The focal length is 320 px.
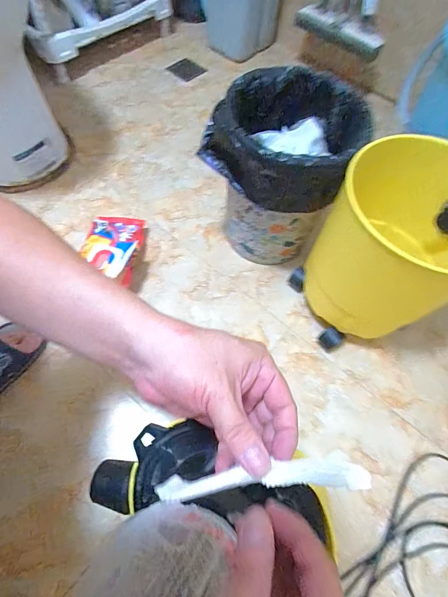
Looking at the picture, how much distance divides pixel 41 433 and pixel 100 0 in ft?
4.133

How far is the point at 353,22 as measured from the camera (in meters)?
0.863

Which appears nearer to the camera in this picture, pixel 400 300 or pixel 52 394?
pixel 400 300

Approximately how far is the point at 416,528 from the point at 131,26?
1.424m

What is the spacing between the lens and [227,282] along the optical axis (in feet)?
2.236

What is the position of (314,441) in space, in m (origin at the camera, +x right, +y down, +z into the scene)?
(0.158, 0.250, 0.555)

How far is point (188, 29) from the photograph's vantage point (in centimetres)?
110.4

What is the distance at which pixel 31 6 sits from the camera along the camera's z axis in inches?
31.03

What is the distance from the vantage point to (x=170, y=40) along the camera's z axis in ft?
3.426

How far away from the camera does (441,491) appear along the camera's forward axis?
20.46 inches

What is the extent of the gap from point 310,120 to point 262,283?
0.310 m

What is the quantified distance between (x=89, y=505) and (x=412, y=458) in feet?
1.742

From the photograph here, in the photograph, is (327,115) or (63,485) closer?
(63,485)

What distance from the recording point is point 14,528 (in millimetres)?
475

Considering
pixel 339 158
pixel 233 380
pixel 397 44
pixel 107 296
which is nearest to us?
pixel 233 380

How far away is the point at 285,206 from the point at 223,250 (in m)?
0.226

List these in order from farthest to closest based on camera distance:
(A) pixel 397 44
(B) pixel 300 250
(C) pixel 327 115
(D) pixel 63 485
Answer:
(A) pixel 397 44 > (B) pixel 300 250 > (C) pixel 327 115 > (D) pixel 63 485

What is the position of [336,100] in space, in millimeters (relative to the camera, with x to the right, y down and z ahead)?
(189, -332, 534)

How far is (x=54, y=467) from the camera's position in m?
0.512

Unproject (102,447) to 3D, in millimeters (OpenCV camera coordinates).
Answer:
(-202, 248, 529)

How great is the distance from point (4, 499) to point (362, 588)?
54.5 centimetres

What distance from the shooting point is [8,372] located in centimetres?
53.1

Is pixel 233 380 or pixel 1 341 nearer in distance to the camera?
pixel 233 380
